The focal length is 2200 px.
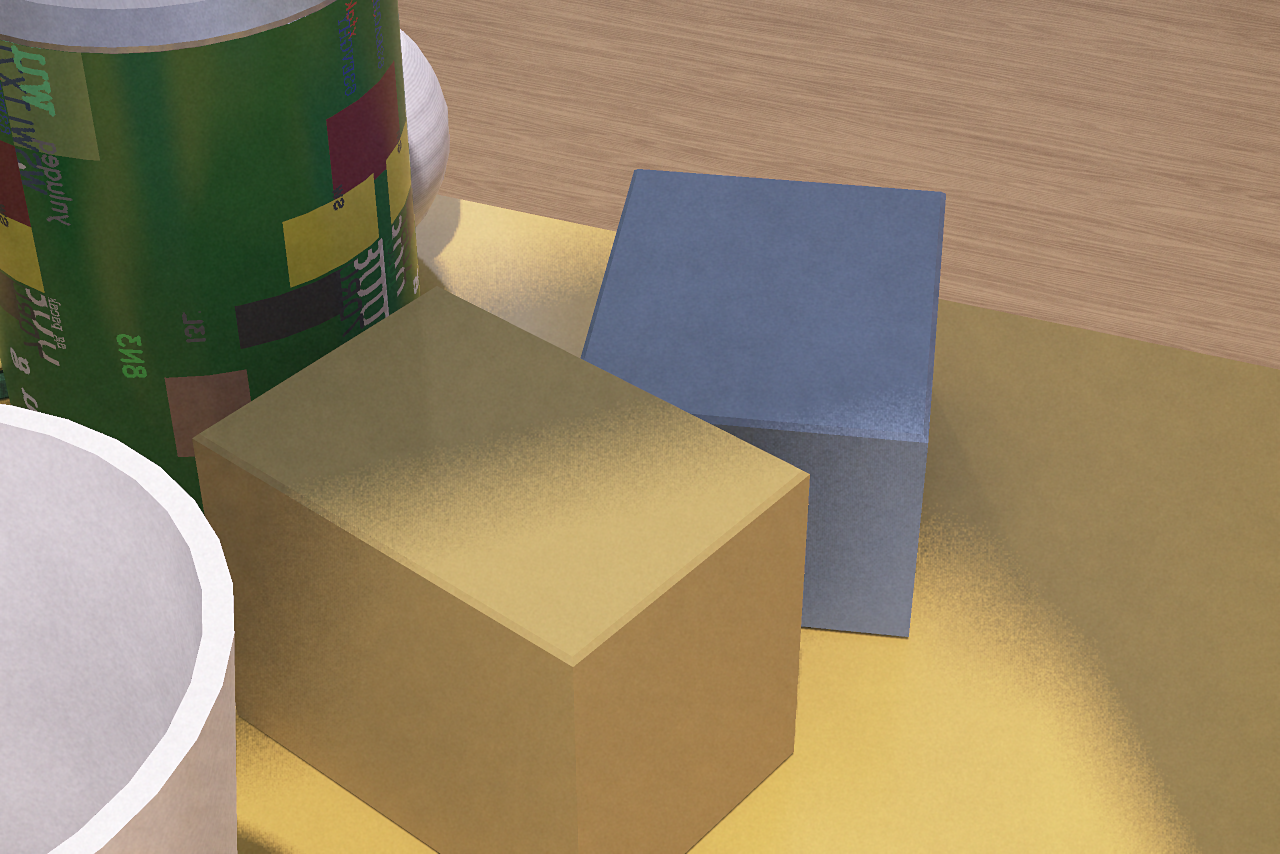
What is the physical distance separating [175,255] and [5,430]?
0.11 meters

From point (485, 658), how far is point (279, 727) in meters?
0.07

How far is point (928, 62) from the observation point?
7.062 feet

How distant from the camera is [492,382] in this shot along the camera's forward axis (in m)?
0.33

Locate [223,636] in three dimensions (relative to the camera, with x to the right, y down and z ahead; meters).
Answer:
(-0.039, 0.020, 0.208)

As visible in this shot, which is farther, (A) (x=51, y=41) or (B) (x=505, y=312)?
(B) (x=505, y=312)

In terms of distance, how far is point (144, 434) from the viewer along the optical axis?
14.23 inches

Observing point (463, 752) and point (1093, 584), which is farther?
point (1093, 584)

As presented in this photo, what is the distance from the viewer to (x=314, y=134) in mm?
339

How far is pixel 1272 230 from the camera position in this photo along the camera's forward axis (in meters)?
1.91

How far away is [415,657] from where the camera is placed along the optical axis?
12.24 inches

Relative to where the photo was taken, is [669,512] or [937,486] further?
[937,486]

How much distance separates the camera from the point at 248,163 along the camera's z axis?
0.33 metres

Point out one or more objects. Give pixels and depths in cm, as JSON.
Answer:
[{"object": "box", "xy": [508, 589], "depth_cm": 29.6}]

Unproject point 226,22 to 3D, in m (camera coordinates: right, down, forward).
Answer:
(-0.060, -0.059, 0.320)

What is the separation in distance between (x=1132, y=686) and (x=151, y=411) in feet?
0.55

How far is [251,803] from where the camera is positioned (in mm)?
344

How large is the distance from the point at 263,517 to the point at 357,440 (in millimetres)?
18
